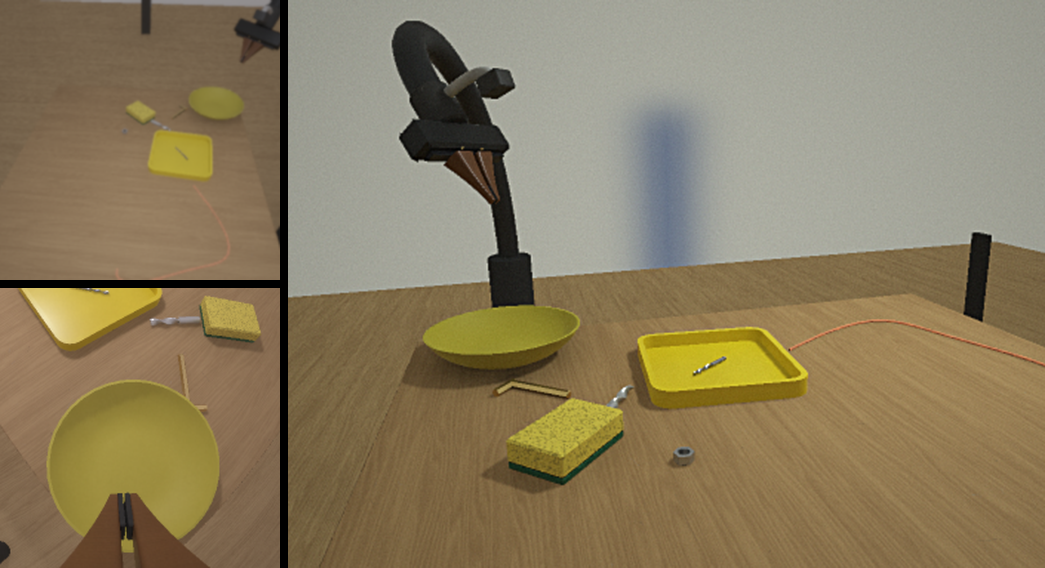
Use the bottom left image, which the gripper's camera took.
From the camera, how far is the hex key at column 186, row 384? approx. 13.8 inches
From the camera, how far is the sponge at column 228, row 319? approx. 14.5 inches
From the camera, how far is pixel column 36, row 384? approx. 12.6 inches
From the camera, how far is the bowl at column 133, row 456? approx. 12.6 inches
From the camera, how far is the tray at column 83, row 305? approx. 13.9 inches
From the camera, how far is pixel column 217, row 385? approx. 14.5 inches
